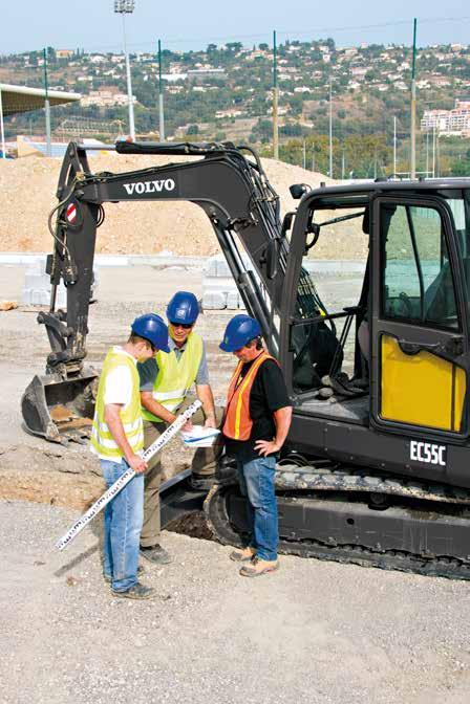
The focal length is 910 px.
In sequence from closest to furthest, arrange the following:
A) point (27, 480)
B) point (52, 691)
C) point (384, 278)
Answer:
point (52, 691), point (384, 278), point (27, 480)

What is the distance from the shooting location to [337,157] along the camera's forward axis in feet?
155

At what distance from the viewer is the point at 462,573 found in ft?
19.6

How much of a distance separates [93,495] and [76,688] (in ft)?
9.75

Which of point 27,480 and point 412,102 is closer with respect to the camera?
point 27,480

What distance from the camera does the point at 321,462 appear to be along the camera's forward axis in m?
6.51

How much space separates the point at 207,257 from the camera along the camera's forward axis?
25969mm

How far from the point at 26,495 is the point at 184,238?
22.0 metres

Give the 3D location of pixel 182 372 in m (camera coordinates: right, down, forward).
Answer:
(-0.38, 0.14, 6.46)

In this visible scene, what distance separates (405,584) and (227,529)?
139 centimetres

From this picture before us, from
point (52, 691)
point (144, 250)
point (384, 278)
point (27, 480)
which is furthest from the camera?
point (144, 250)

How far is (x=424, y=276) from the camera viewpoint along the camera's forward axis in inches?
222

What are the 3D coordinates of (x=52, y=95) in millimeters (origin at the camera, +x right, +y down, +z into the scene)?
(-11177, -15751, 56000)

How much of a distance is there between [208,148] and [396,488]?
3.26 metres

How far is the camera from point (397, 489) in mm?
5965

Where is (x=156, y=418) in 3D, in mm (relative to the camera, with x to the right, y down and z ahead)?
(-544, 464, 6348)

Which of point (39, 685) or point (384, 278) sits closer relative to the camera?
point (39, 685)

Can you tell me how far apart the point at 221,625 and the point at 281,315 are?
2.11m

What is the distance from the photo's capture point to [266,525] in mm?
6121

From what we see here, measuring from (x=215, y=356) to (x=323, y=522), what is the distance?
7.69m

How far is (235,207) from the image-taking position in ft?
24.0

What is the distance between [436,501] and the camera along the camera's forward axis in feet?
19.8

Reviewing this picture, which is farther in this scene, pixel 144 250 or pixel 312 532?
pixel 144 250
